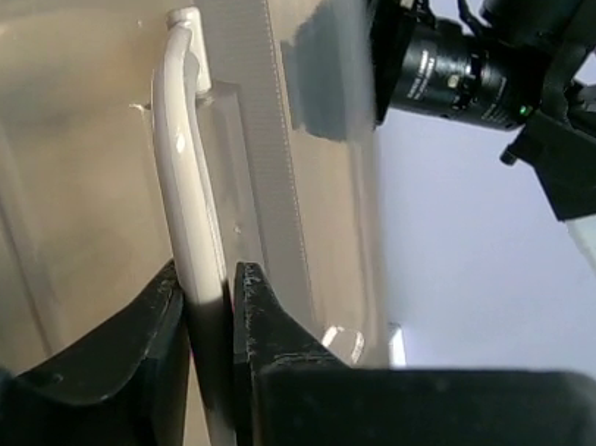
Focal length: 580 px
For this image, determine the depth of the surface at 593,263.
38.6 centimeters
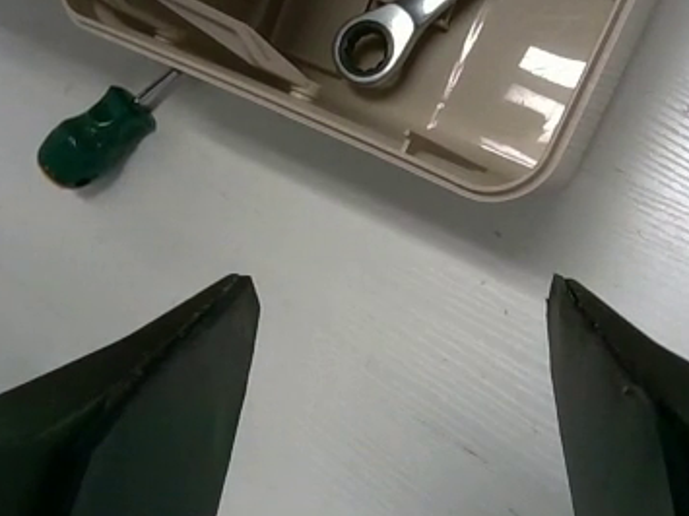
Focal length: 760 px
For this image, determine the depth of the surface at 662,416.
8.0 centimeters
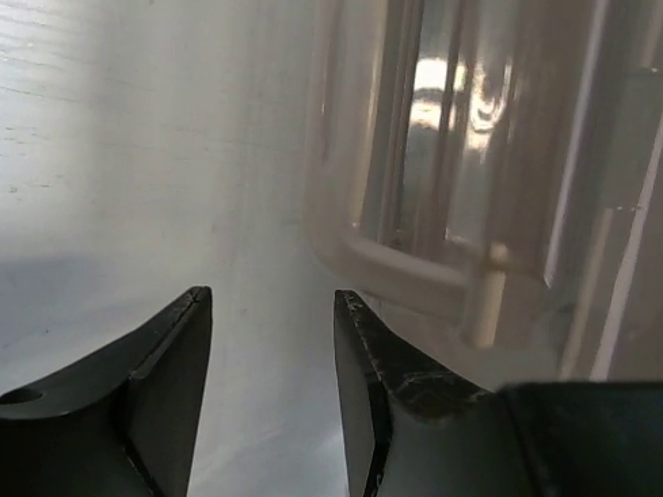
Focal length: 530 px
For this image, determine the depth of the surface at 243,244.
25.6 centimeters
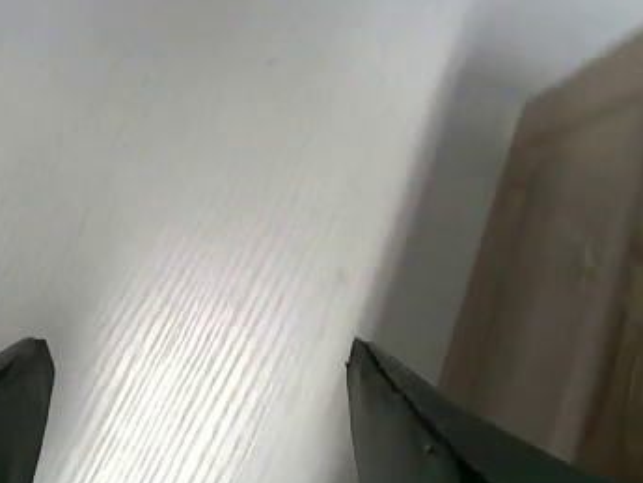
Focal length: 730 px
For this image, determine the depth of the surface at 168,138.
30.0 centimeters
